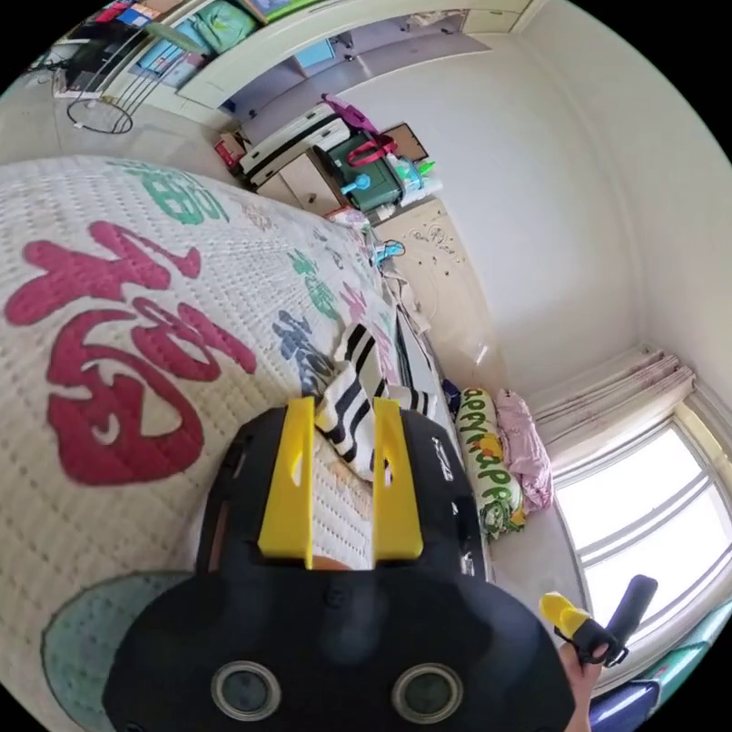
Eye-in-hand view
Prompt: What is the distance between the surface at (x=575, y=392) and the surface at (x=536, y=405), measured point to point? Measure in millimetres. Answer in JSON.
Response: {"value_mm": 491}

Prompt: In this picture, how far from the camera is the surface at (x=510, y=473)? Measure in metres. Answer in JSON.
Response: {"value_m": 1.482}

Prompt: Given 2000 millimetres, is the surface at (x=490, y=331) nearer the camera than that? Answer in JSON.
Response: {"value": false}

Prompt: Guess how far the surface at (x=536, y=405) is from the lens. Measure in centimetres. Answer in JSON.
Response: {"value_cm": 248.3}

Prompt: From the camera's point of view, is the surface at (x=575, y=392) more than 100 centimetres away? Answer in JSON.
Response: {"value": true}

